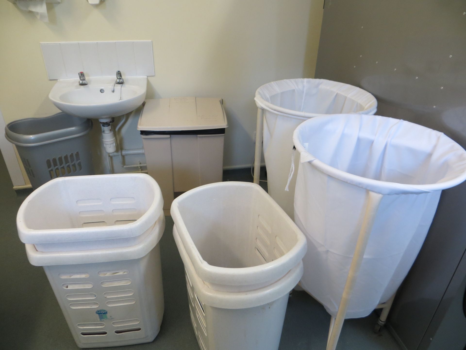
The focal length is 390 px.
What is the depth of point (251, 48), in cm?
198.6
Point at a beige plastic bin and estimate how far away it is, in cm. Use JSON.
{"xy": [183, 143], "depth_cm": 179.5}
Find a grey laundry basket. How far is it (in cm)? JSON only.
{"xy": [52, 146], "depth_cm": 173.4}
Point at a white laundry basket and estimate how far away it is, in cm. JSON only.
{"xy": [90, 213], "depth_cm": 136.4}
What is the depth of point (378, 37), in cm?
143.4
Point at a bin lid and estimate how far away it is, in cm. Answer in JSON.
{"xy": [182, 115], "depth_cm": 181.6}
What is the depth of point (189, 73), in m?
1.975
